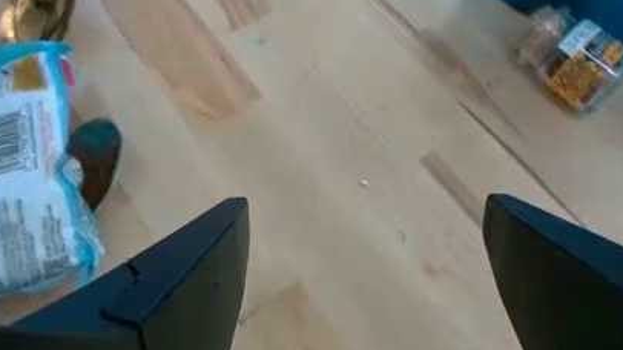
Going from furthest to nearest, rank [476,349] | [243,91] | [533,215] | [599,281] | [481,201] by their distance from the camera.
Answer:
[243,91] > [481,201] > [476,349] > [533,215] > [599,281]

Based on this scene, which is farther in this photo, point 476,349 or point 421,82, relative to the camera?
point 421,82

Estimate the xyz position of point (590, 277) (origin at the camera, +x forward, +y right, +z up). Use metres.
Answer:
(0.070, 0.040, -0.014)

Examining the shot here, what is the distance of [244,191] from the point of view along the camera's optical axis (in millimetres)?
255

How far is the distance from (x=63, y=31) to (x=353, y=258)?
0.658 feet

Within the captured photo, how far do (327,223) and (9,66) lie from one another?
0.167 metres

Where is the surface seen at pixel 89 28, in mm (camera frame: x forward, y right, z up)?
(293, -130, 86)

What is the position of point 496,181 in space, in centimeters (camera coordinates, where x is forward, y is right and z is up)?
(26.2, 9.8, -0.4)

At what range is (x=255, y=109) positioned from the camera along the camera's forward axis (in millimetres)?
275

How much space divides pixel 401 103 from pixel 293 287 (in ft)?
0.385

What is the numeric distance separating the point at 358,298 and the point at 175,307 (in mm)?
176

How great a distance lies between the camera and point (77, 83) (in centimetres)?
27.7

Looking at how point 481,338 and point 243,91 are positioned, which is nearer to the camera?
point 481,338

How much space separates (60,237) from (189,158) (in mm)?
75

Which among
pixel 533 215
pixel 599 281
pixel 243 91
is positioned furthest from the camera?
pixel 243 91

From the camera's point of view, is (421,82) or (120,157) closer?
(120,157)

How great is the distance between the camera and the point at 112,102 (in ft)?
0.897

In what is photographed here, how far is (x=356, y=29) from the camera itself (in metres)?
0.299

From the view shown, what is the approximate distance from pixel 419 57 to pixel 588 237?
227mm

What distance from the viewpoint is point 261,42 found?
0.961 feet

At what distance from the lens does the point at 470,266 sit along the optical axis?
244mm

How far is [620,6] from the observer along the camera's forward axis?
0.262 meters

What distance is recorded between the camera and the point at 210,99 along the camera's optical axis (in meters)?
0.276
